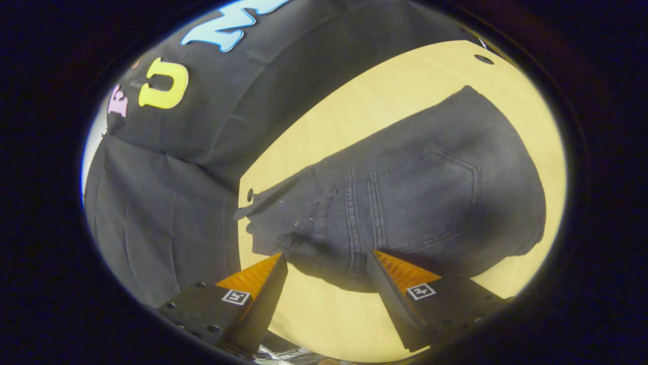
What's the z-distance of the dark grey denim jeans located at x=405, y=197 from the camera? I'd say 15.1 centimeters.
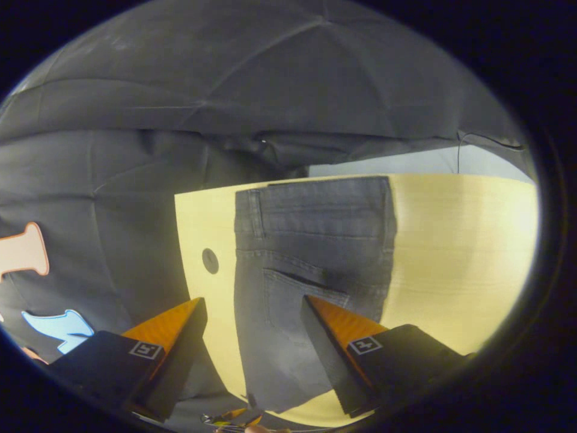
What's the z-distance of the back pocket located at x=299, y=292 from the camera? I'd say 17.1 centimeters.
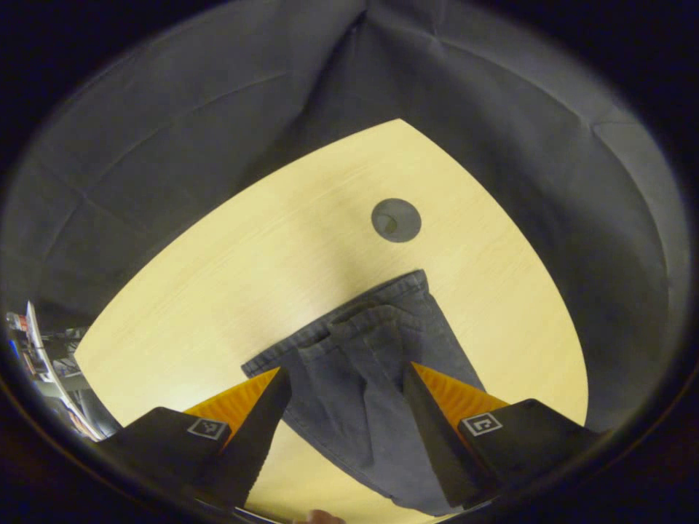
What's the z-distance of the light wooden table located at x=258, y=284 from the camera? I'd say 25.3 centimeters.
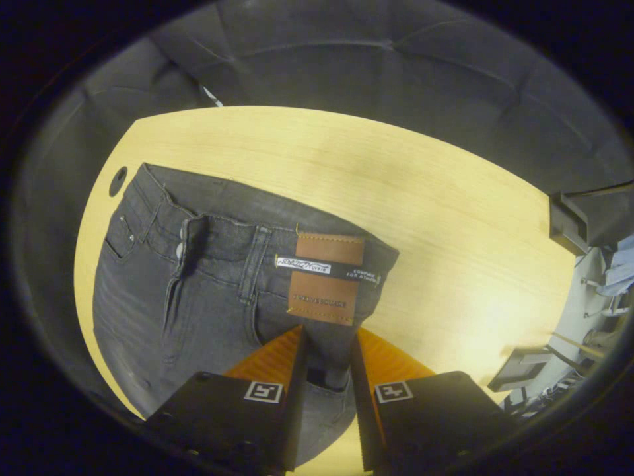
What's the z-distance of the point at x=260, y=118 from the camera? I'd say 19.6 centimeters.
